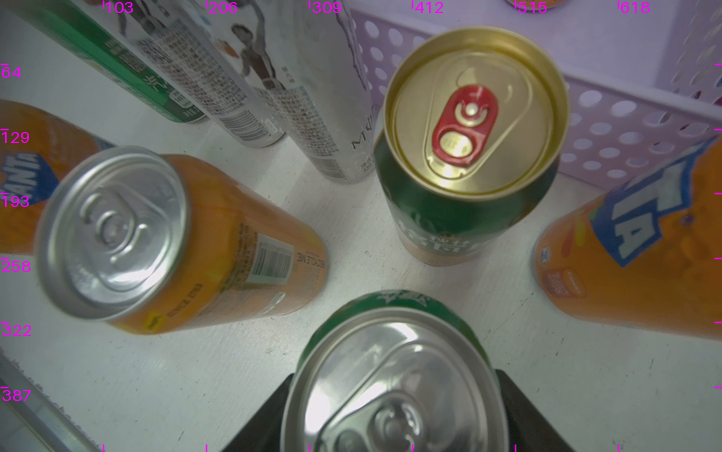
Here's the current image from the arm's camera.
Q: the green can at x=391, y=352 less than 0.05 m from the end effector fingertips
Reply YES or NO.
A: YES
